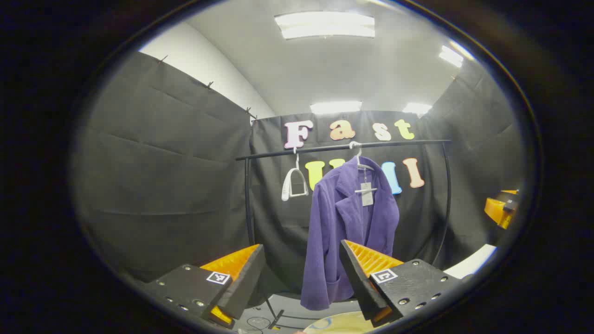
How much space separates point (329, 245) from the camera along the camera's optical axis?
379 mm

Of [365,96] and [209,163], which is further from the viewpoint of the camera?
[365,96]

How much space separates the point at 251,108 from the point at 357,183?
81.77 inches

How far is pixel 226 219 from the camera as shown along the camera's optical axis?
38.37 inches

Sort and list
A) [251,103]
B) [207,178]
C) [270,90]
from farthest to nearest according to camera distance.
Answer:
[270,90] > [251,103] > [207,178]

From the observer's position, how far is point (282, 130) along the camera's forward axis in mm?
1465

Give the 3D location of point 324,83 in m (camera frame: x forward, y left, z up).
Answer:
(2.175, -0.482, 1.708)

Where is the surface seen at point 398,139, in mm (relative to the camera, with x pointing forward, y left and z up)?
(1194, -1006, 332)

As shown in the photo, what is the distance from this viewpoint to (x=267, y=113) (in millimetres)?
2639

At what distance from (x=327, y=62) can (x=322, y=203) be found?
90.31 inches

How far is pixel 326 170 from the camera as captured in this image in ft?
4.173

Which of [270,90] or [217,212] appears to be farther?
[270,90]

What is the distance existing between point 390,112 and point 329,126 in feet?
2.543

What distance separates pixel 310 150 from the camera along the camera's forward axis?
0.586 metres

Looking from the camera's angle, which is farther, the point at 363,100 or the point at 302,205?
the point at 363,100

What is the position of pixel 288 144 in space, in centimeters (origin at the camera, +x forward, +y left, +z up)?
(139.9, 7.4, 26.5)

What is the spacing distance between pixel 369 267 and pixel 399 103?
376.5 centimetres

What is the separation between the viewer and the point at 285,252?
1.049m

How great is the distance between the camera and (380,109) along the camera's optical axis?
2.848 m

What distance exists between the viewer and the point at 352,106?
2.701 meters

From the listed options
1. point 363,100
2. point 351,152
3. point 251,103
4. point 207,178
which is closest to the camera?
point 207,178

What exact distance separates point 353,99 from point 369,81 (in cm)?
67.8

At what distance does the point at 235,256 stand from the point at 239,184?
3.888 feet
